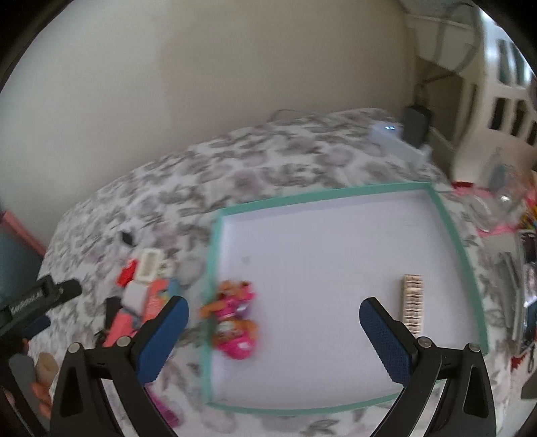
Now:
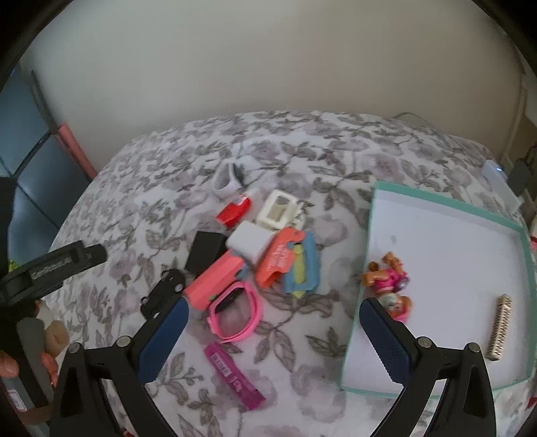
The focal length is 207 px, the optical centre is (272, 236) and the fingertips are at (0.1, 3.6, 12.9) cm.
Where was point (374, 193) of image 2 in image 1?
[220, 222]
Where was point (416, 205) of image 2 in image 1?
[272, 214]
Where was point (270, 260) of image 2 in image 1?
[147, 310]
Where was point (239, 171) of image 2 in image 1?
[128, 235]
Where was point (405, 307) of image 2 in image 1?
[248, 330]
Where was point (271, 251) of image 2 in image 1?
[148, 302]
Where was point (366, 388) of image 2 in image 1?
[246, 403]
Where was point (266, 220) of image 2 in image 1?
[139, 278]
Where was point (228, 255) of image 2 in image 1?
[120, 314]
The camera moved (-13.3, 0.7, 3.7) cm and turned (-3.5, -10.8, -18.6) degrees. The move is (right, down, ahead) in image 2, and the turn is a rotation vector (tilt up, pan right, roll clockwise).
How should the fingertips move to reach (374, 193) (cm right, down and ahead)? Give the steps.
Match in image 1: (220, 222)
Lens distortion: too large to triangulate
Depth by eye ~ 22.0 cm
Right of the camera ~ 12.1 cm
Down from the camera ~ -5.1 cm
From the fingertips = (right, down, depth) - fingertips = (12.1, -5.1, 22.0) - (0.1, 3.6, 12.9) = (12.0, -8.7, 9.1) cm
Between the fingers? no
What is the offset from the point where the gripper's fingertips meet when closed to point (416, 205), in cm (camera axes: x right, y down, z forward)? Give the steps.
Match in image 1: (272, 214)
Lens distortion: too large to triangulate
Depth by eye ~ 22.6 cm
Right of the camera ~ 19.3 cm
Down from the camera ~ -4.2 cm
From the fingertips = (right, down, depth) - fingertips = (19.3, -4.2, 22.6) - (0.1, 3.6, 12.9) = (19.2, -7.8, 9.7) cm
Between the fingers? no
